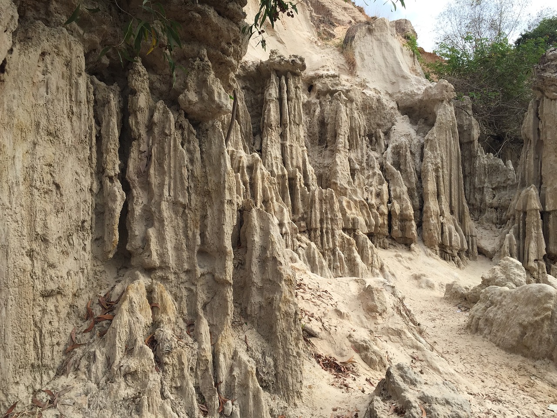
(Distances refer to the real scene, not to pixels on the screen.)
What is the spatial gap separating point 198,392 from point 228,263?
1.49 m

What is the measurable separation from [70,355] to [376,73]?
2245cm

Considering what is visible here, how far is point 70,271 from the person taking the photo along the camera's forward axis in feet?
13.7

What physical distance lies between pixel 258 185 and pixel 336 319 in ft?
22.5

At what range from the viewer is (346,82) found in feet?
70.9

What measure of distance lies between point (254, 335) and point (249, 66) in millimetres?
14200

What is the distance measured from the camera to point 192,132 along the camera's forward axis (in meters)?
5.41

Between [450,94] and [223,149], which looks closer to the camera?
[223,149]

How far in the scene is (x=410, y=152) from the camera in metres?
20.5

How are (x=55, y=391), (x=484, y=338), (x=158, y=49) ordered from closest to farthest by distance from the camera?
1. (x=55, y=391)
2. (x=158, y=49)
3. (x=484, y=338)

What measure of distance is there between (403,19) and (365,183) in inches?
705

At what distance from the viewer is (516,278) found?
11062mm

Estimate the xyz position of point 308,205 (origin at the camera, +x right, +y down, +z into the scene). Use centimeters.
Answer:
(113, -14, 1558)

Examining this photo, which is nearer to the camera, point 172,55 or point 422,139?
point 172,55

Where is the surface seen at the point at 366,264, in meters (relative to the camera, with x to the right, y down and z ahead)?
(3.28, 2.08, 15.57)

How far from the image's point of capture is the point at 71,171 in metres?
4.24

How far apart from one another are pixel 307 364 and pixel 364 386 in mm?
870

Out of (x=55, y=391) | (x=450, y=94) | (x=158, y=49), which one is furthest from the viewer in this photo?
(x=450, y=94)

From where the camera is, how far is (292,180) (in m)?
16.1

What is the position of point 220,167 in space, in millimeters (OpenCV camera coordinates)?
(-744, -526, 5352)

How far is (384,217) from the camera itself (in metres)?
18.3

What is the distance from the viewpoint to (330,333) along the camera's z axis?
717 cm

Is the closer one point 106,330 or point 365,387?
point 106,330
